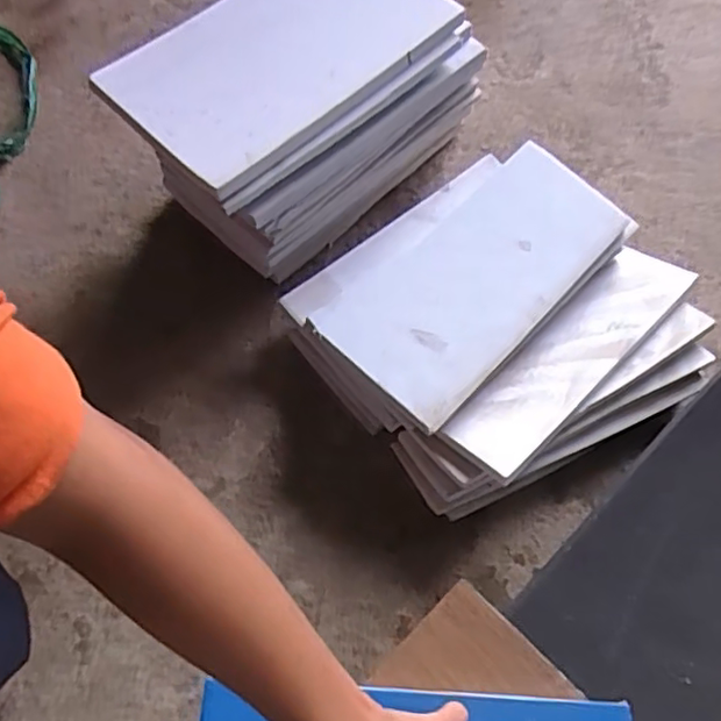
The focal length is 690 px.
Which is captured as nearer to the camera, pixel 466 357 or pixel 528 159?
pixel 466 357

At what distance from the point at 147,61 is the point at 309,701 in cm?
48.6

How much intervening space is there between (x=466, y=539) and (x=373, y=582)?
88mm

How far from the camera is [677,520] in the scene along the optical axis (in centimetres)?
54.9

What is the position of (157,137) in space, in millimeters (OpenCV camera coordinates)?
(-155, -169, 524)

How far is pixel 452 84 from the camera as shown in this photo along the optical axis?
2.109 ft

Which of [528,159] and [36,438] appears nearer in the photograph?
[36,438]

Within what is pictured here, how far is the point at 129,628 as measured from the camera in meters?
0.54

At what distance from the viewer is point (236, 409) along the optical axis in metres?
0.63

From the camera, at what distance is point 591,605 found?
52.0cm

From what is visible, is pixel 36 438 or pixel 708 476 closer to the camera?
pixel 36 438

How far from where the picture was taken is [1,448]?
0.22 m

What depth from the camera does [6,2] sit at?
83.1 cm

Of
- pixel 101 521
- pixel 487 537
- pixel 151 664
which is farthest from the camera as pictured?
pixel 487 537

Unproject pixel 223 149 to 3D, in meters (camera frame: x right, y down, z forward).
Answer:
(-0.102, -0.157, 0.514)

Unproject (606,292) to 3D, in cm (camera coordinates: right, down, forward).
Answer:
(22.3, -6.1, 63.4)

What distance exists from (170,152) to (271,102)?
3.48 inches

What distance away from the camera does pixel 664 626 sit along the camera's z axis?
0.52 m

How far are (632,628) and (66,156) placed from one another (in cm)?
69.2

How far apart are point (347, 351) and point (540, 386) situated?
0.539 ft

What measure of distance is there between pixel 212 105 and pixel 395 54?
0.533ft

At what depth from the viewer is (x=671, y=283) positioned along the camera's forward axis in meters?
0.63

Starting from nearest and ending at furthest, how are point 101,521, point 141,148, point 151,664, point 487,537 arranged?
point 101,521 → point 151,664 → point 487,537 → point 141,148
